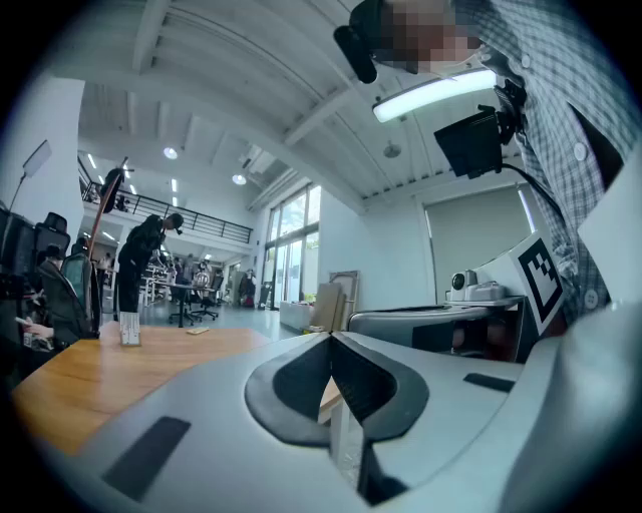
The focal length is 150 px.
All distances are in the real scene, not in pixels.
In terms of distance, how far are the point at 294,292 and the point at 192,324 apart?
8.849 feet

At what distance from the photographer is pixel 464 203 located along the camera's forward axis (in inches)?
76.25

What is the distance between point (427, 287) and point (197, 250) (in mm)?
6951

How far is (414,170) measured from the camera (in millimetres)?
2069

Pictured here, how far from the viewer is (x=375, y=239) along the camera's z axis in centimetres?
273.5

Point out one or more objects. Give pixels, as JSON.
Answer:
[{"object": "tabletop", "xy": [110, 372]}]

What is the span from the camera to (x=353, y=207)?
112.94 inches

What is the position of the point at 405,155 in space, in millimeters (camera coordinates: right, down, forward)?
(1141, -1467, 1811)

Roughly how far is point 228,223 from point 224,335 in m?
5.95

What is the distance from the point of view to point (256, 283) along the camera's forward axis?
16.314 feet

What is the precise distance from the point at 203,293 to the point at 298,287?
239.9 centimetres

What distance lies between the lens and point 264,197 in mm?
5402

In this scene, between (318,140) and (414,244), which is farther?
(414,244)

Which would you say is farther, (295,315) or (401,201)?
(295,315)

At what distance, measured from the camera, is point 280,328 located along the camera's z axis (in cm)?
278.2

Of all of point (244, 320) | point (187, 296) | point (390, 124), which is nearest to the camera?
point (390, 124)

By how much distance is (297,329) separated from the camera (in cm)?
283.1

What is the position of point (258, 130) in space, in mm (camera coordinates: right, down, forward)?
(-732, -1355, 1266)
